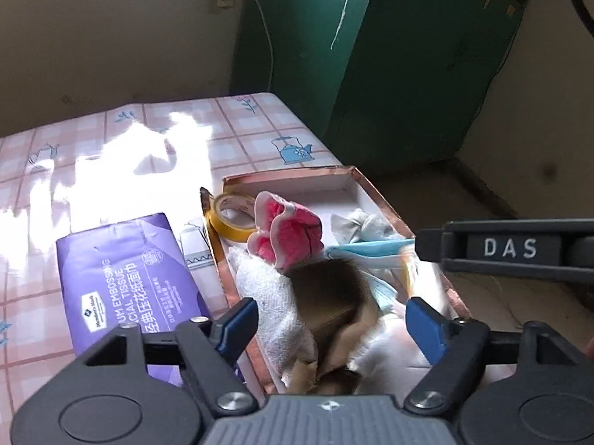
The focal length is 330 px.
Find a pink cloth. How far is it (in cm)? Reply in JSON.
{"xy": [286, 237], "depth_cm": 27.7}
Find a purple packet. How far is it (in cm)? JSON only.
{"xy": [121, 273], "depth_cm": 17.5}
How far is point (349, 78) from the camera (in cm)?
67.1
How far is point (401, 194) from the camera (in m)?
1.20
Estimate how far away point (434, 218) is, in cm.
115.9
